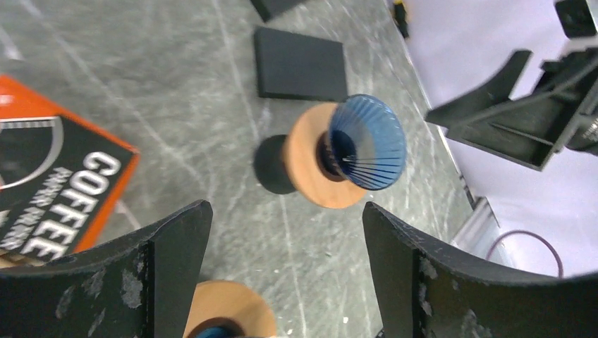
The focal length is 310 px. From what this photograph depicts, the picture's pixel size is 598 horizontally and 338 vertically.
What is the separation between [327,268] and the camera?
500 millimetres

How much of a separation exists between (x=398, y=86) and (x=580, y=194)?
1.366 feet

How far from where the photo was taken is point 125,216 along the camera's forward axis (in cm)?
35.9

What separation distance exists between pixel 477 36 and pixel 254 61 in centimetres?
44.0

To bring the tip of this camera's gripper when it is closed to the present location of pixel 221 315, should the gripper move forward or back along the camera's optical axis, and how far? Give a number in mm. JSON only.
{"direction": "forward", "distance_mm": 118}

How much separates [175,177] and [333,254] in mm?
280

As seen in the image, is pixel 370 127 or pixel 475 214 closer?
pixel 370 127

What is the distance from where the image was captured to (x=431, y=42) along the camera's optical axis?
65.3 centimetres

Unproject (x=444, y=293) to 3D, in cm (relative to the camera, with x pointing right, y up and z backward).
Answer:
(3.2, -2.7, -6.6)

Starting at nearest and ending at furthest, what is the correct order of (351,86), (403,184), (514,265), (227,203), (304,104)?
(227,203)
(304,104)
(351,86)
(403,184)
(514,265)

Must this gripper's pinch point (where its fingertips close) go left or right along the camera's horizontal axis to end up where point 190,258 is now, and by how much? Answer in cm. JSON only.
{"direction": "left", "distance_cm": 3.7}

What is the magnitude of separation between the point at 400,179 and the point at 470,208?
0.827 ft

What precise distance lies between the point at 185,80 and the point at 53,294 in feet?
1.304

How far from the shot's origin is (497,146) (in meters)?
0.268

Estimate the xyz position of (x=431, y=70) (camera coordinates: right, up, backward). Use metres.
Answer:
(0.302, 0.229, -0.685)

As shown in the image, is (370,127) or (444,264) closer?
(444,264)

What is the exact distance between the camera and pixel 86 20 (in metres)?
0.355

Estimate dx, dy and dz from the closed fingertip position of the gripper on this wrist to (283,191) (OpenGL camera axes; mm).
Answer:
(-17, -13, -308)

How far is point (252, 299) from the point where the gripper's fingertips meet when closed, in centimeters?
17.3

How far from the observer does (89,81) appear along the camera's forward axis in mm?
351

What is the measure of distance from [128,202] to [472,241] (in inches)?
28.30

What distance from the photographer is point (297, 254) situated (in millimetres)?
474

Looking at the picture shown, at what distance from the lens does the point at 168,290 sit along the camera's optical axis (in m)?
0.100

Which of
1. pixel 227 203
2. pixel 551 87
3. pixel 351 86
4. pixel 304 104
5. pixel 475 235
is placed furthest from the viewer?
pixel 475 235

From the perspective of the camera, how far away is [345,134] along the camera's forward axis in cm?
35.5

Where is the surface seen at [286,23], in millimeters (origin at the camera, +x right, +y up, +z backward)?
(-19, 243, -499)

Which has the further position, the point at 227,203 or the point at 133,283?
the point at 227,203
